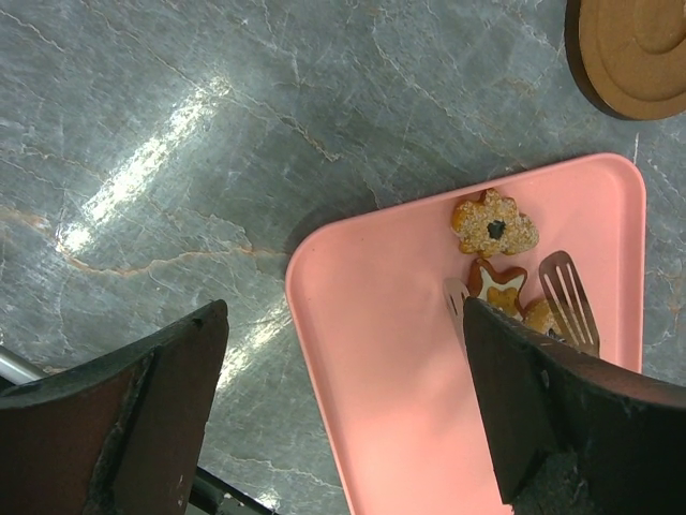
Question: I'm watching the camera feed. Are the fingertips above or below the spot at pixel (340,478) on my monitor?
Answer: Above

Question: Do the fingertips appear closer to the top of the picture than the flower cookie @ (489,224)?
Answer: No

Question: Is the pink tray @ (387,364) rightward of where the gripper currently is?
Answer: Yes

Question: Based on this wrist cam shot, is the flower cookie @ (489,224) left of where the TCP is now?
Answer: No

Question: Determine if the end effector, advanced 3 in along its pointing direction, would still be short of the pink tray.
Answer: No

